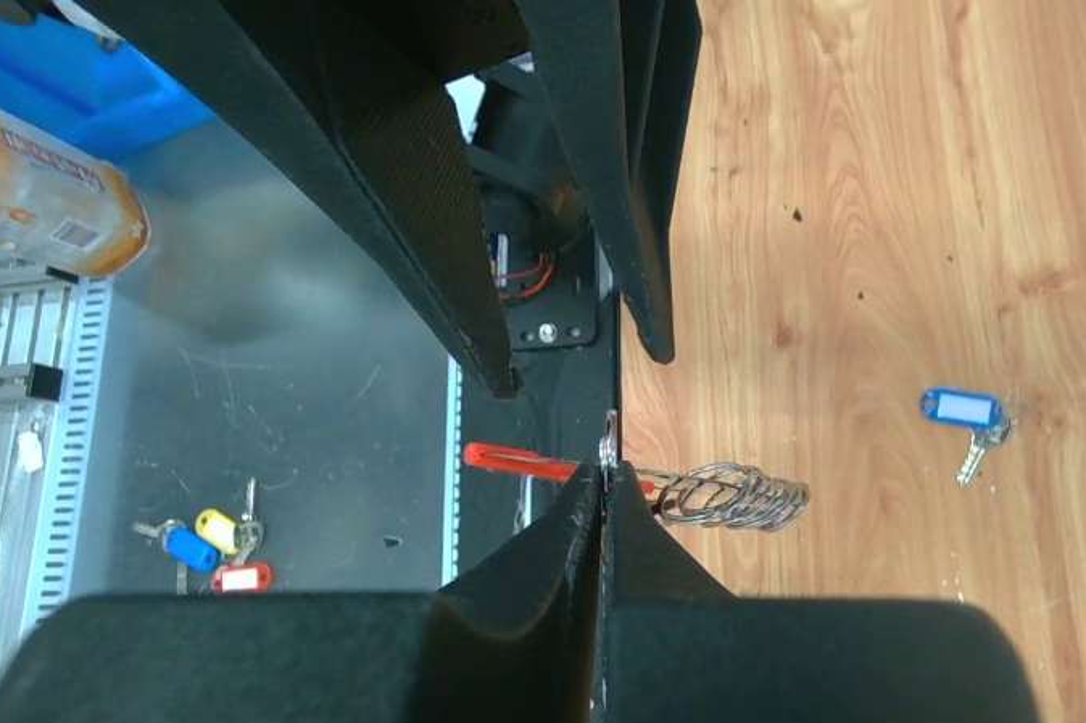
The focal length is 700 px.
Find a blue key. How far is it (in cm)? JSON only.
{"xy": [951, 406], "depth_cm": 43.9}
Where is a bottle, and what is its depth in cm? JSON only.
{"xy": [50, 210], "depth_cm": 53.2}
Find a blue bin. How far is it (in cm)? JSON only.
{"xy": [87, 92], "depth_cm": 64.2}
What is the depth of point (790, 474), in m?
0.457
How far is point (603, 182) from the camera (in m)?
0.117
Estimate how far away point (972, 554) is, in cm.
42.3
